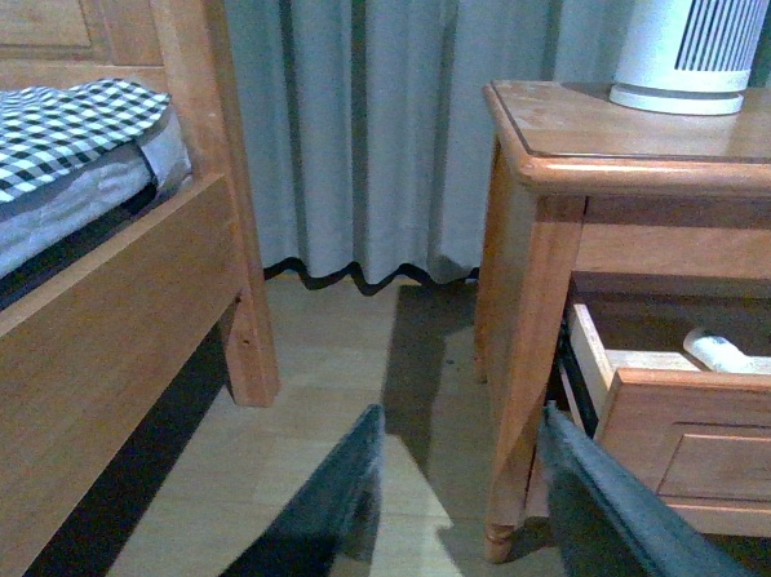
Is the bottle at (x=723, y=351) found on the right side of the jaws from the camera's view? yes
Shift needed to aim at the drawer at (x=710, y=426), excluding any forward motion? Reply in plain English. 17.5 cm right and 14.7 cm down in the gripper's own frame.
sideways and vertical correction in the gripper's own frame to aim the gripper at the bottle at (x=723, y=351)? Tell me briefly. Shift 23.5 cm right and 15.5 cm down.
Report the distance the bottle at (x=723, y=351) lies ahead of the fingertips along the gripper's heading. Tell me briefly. Approximately 25.6 cm.
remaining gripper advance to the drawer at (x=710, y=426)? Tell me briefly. Close to 16.2 cm.
